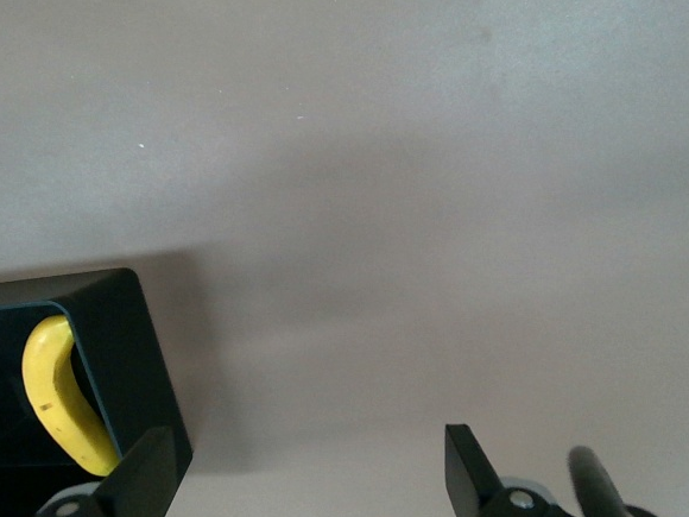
Estimate how far from the lens pixel x=530, y=426 is. A rough figure will do. -> 41 centimeters
In this picture, how far from the camera is pixel x=326, y=183? A rough figure will do. -> 37 centimeters
What's the camera depth reading for pixel x=354, y=464? A rough figure will do. -> 45 centimeters
From the camera's point of view, is pixel x=652, y=221 more than 78 centimeters away? (yes/no) -> No
How far is pixel x=368, y=330 located from pixel x=354, y=464? A rough figure will do. -> 15 centimeters
